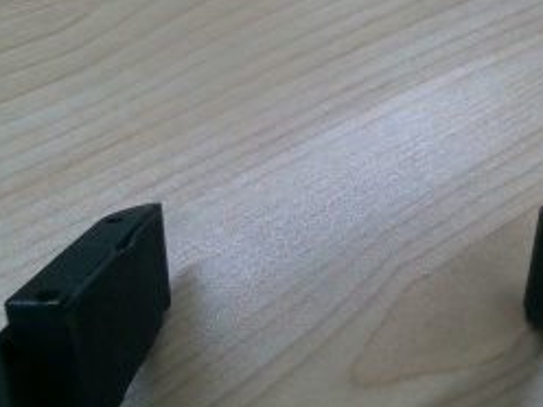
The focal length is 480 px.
**Tell me how far it is between the surface at (266, 368) and the surface at (62, 16). (Unit: meters)**
0.119

**Tell me how far it is between the surface at (438, 285) and the surface at (268, 349). (Unit: meters)**
0.039

**Tell me how far it is between the surface at (206, 62) and the surface at (471, 198). (Unit: meters)**
0.079

**Tell me which of the surface at (471, 198) and the surface at (206, 62) sits nearer to the lens.**
surface at (471, 198)

**How far into the scene is the surface at (62, 16), counting from the camera (meters)?**
0.146

**Camera-to-surface at (268, 349) range (meters)?**
0.096

**I want to know how far the surface at (421, 3) is from the camera. (Unit: meters)**
0.142

**Tell me the distance from the camera to the surface at (438, 285). (Unit: meters)**
0.100

